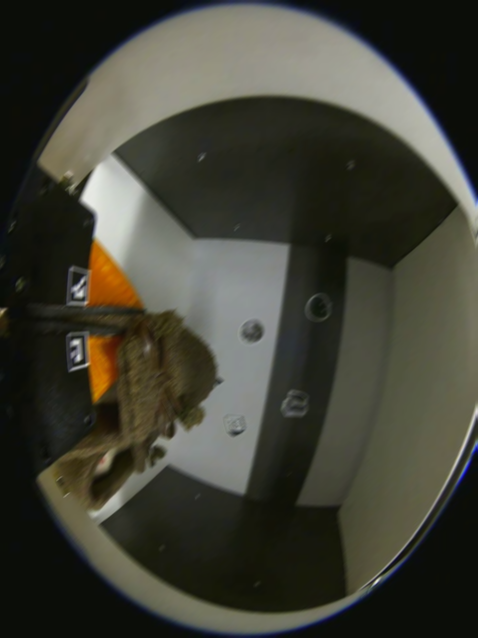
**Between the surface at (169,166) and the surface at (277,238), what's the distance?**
21.7 cm

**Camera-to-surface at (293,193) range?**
19.3 cm

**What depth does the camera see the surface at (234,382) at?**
33.8 cm

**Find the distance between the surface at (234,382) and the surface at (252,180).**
29.2 cm

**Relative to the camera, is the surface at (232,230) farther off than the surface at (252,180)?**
yes

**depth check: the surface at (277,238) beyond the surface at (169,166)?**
yes

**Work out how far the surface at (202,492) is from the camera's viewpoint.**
29.0 cm

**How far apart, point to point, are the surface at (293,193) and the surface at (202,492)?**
48.5 cm

